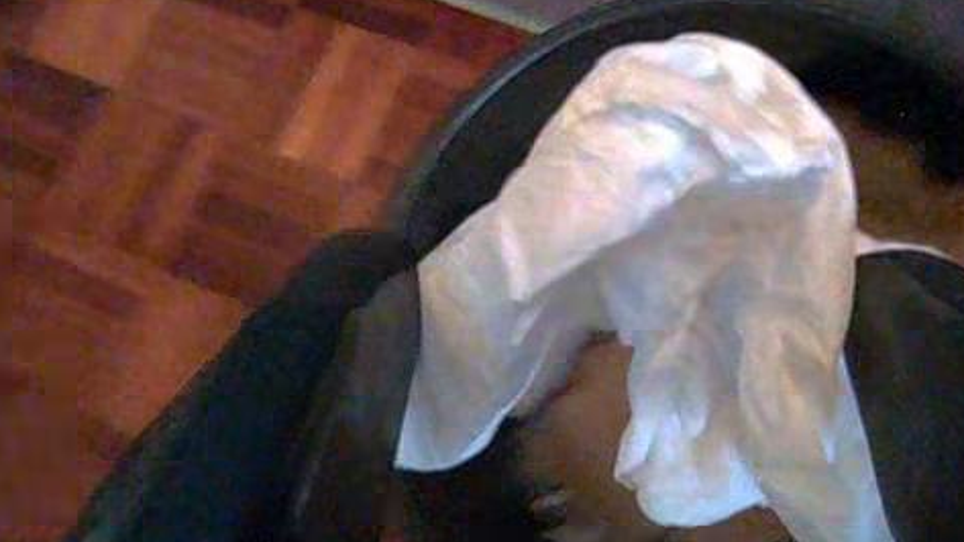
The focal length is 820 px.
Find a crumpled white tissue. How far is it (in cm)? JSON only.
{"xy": [661, 255], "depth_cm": 9.8}
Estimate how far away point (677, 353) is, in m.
0.106
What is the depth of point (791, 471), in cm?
9.6
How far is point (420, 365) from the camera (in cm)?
9.8
